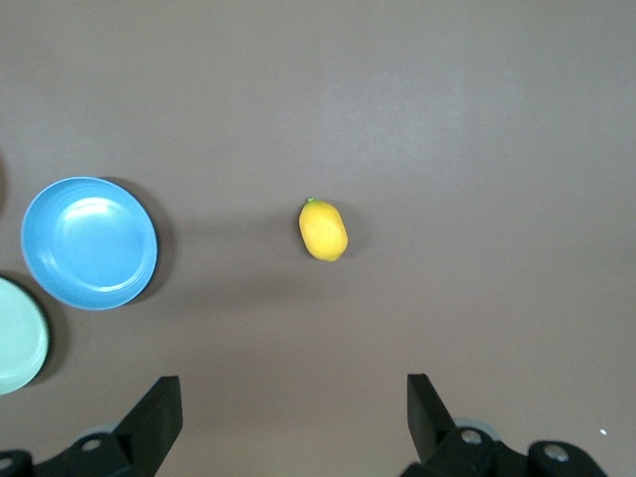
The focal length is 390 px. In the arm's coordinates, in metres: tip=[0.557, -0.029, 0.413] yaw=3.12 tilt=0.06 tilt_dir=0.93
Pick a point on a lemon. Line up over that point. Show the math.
Lemon: pixel (323, 231)
Going straight down, the gripper lands at: (319, 239)
Gap right in the picture ≈ 0.006 m
Gap up in the picture ≈ 0.012 m
Picture right, in the arm's axes = (cos(yaw), sin(yaw)) = (cos(3.12), sin(3.12)) = (-1.000, 0.022)
Picture up, in the arm's axes = (-sin(yaw), cos(yaw)) = (-0.022, -1.000)
Move = gap right × picture right + gap up × picture up = 0.006 × (-1.000, 0.022) + 0.012 × (-0.022, -1.000) = (-0.006, -0.012) m
Goal = tip + move = (0.557, -0.029) + (-0.006, -0.012) = (0.551, -0.041) m
Length of the move = √((-0.006)² + (-0.012)²) = 0.013 m
Already lined up (within 0.02 m)? 0.013 < 0.02, so yes
